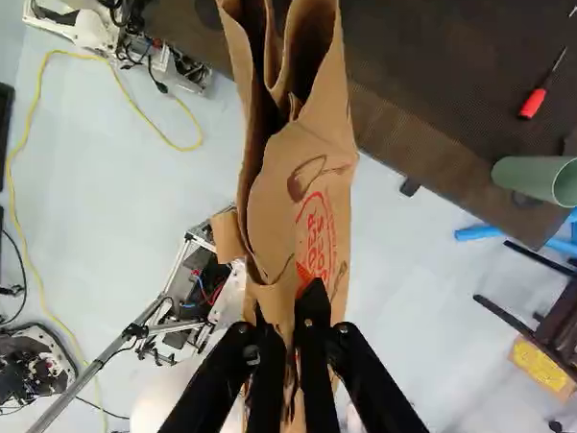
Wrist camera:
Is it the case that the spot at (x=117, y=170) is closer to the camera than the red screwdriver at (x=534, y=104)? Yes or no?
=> No
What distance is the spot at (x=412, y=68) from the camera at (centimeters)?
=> Its depth is about 50.1 cm.
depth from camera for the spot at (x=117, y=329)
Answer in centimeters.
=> The spot at (x=117, y=329) sits about 148.1 cm away.
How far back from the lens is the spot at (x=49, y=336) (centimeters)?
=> Estimated at 144.2 cm.
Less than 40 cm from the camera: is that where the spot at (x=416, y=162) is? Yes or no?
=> No
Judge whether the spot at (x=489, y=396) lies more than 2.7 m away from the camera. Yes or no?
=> No
